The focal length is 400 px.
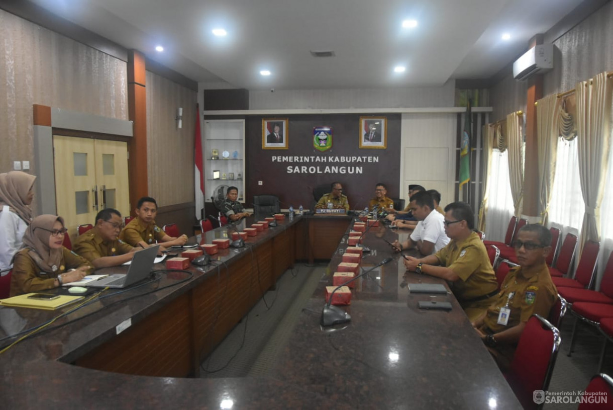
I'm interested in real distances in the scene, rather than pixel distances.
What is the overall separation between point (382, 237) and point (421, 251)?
0.69m

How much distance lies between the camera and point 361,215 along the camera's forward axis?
590 centimetres

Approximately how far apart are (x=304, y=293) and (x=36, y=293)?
2.96 meters

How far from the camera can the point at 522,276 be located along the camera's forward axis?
6.63 ft

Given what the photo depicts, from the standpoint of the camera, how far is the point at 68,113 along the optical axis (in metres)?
4.54

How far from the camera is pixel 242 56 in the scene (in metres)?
5.25

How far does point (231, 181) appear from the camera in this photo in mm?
7980

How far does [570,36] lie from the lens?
433 centimetres

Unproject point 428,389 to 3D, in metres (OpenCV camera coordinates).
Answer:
(0.35, 0.53, 1.15)

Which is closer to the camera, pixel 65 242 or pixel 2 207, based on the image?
pixel 2 207

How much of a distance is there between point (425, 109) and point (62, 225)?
20.8 feet

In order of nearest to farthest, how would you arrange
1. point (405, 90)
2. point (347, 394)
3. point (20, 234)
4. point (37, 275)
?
point (347, 394) → point (37, 275) → point (20, 234) → point (405, 90)

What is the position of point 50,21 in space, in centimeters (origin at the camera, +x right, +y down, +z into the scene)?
(-278, -200, 431)

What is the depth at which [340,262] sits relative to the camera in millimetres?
2578

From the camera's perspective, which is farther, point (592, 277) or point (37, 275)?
point (592, 277)

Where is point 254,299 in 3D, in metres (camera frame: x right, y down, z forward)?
(-0.52, 0.95, 3.99)

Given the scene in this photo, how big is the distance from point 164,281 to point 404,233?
263 centimetres

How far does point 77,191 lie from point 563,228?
18.5ft

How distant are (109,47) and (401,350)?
549 centimetres

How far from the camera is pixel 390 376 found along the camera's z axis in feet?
4.00

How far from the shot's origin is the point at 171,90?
22.6ft

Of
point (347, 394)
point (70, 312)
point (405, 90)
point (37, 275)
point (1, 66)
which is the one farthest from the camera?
point (405, 90)
